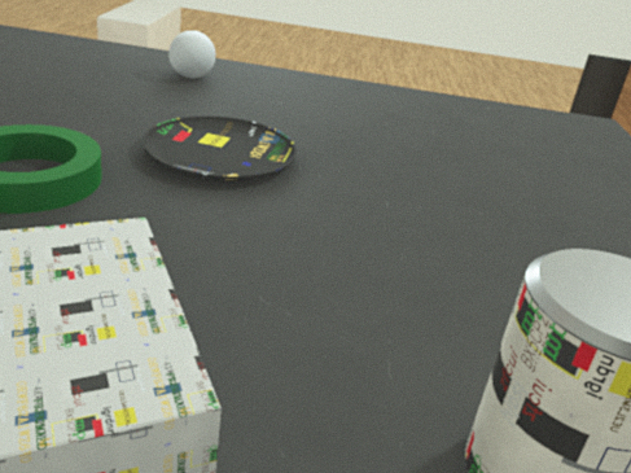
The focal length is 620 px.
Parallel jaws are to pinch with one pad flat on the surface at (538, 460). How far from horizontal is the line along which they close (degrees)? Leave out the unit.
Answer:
0
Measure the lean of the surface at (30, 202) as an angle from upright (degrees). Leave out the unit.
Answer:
0
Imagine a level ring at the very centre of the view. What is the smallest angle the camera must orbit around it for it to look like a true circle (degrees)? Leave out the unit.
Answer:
60
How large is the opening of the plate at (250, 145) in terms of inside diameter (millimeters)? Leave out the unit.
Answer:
136
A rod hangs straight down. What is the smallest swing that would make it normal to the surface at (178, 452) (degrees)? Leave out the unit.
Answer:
90
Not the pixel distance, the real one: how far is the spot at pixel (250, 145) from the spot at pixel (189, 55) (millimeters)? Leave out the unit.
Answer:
203
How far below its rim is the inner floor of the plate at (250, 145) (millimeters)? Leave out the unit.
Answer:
9
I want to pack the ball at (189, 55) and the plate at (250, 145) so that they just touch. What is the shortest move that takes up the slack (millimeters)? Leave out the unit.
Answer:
140
